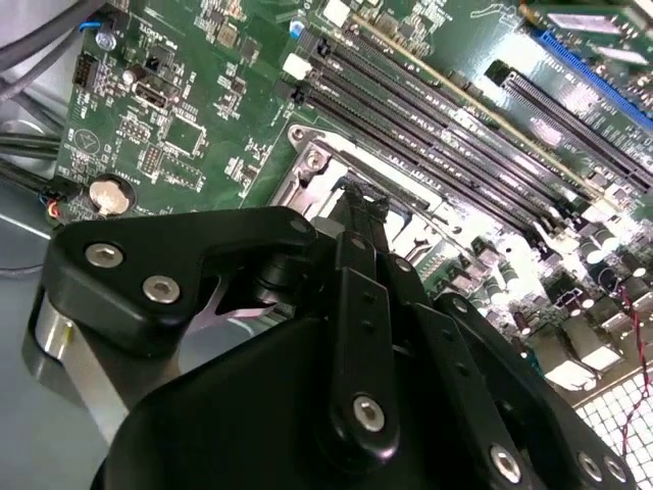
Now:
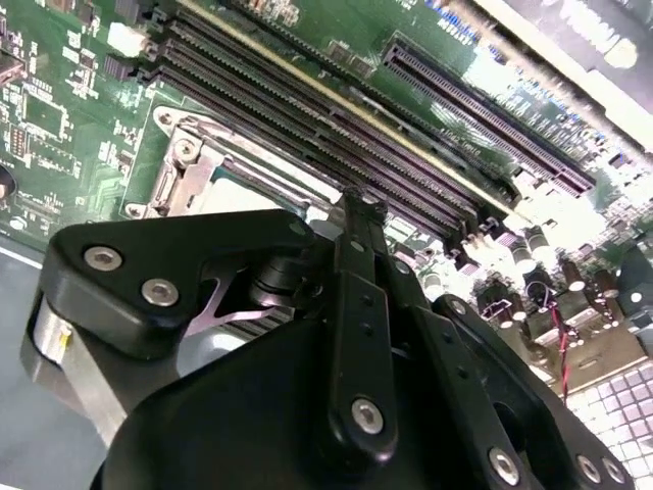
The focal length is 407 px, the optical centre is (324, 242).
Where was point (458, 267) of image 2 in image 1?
[544, 259]
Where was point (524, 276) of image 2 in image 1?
[593, 266]
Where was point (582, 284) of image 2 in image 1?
[643, 270]
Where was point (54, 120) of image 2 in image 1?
[191, 139]
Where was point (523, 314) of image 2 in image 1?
[592, 302]
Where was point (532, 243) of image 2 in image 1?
[599, 237]
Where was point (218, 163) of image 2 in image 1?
[342, 174]
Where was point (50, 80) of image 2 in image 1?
[199, 104]
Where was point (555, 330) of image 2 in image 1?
[620, 314]
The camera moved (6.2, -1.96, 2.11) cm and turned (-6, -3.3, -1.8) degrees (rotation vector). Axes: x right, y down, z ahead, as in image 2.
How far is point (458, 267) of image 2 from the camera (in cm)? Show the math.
Same point in image 1: (544, 259)
Lens distortion: small
With the camera's turn undone = (544, 259) rotated by (6, 3.3, 1.8) degrees = (575, 224)
Parallax in x = 575 − 458 = 117 px
Pixels from centre = 575 − 324 = 251 px
Depth = (focal length × move right − pixels from centre × move ahead) ÷ parallax = (407 × 6.2 − 251 × 2.11) ÷ 117 = (2523.4 − 529.61) ÷ 117 = 1993.79 ÷ 117 = 17.0 cm
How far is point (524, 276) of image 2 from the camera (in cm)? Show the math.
Same point in image 1: (593, 266)
Lens distortion: small
With the camera's turn undone = (593, 266) rotated by (6, 3.3, 1.8) degrees = (627, 233)
Parallax in x = 627 − 524 = 103 px
Pixels from centre = 627 − 324 = 303 px
Depth = (focal length × move right − pixels from centre × move ahead) ÷ parallax = (407 × 6.2 − 303 × 2.11) ÷ 103 = (2523.4 − 639.33) ÷ 103 = 1884.07 ÷ 103 = 18.3 cm
